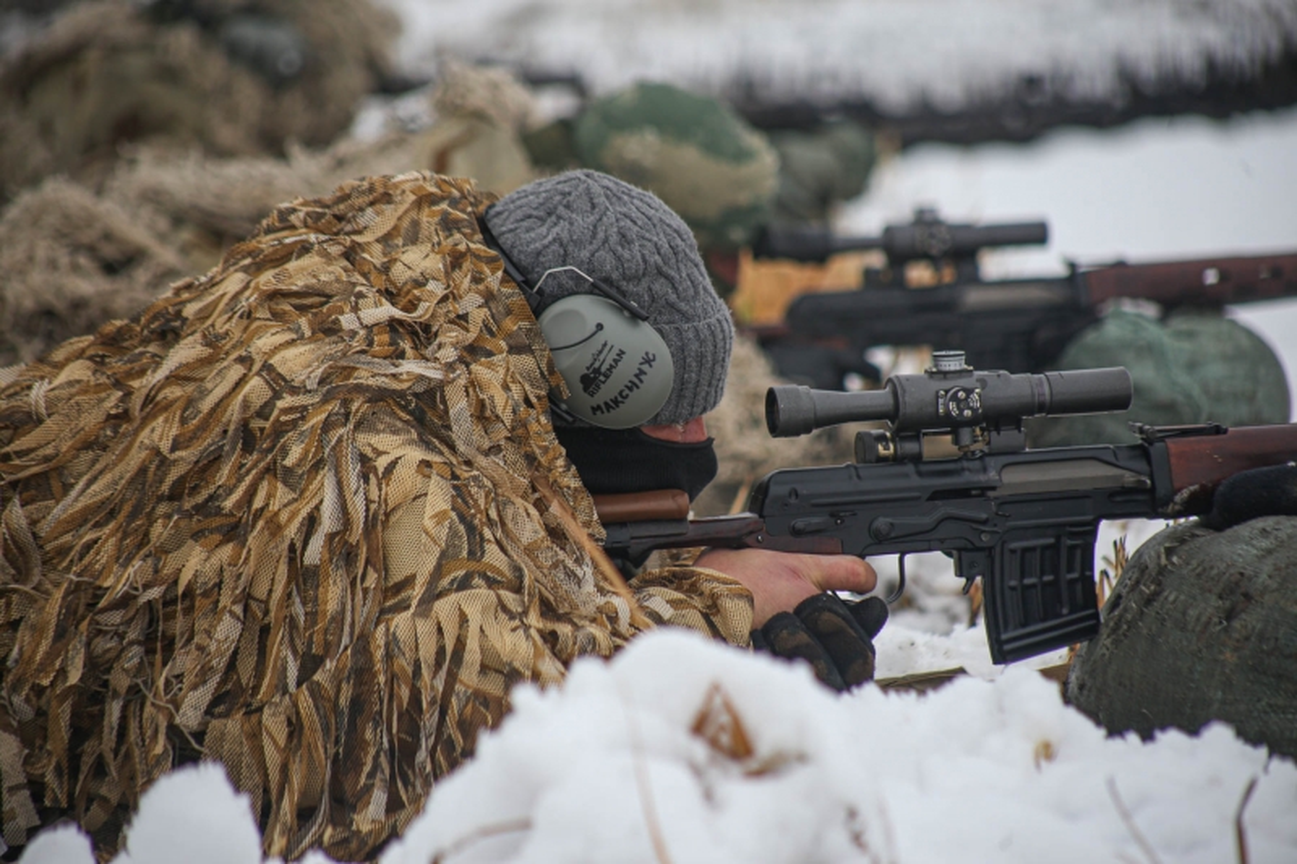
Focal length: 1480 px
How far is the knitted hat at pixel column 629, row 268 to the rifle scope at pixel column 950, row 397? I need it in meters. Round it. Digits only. 0.4
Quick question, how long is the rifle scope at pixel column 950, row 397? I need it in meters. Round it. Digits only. 0.4
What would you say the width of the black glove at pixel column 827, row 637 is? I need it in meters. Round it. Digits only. 0.1
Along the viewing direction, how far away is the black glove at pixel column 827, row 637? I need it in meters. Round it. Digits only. 1.4
